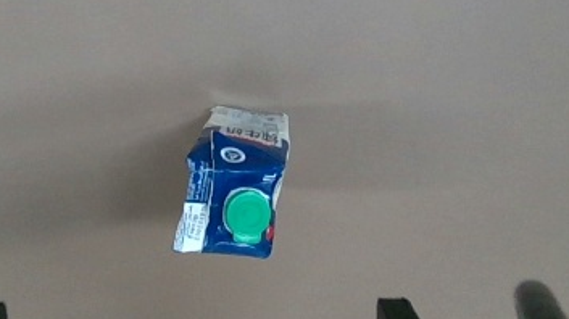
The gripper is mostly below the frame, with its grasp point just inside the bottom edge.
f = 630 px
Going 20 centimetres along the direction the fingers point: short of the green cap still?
yes
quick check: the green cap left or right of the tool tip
right
